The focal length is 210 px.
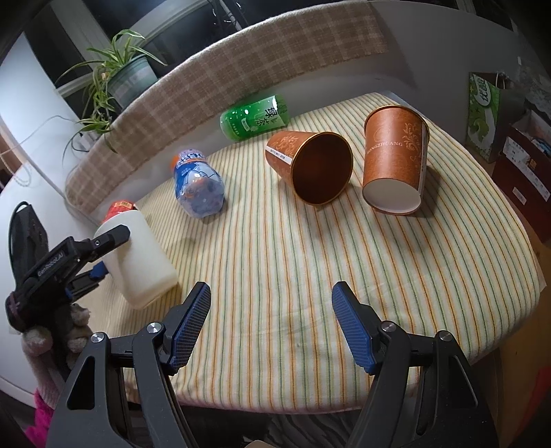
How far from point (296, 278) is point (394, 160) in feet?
0.414

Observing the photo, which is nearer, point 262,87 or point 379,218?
point 379,218

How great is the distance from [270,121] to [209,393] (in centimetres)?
37.8

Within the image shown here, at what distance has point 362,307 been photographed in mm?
85

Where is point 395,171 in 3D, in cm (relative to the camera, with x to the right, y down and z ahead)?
(9.2, -4.2, 13.3)

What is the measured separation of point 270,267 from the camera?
19.6cm

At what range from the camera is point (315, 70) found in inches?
12.31

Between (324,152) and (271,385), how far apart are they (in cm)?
22.7

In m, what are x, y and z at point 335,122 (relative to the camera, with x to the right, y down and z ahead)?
(0.101, -0.167, 0.291)

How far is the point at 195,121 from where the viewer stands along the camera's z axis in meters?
0.374

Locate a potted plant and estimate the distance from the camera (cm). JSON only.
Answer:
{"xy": [121, 76], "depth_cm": 32.7}

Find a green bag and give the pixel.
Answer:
(489, 114)

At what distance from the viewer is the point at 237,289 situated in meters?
0.197

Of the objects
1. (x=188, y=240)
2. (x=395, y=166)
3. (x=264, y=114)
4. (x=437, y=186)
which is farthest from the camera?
(x=264, y=114)

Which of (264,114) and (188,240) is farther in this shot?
(264,114)

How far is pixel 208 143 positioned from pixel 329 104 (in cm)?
26.9

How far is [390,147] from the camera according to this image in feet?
0.461

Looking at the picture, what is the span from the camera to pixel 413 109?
0.232 meters

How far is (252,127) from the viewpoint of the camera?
13.37 inches
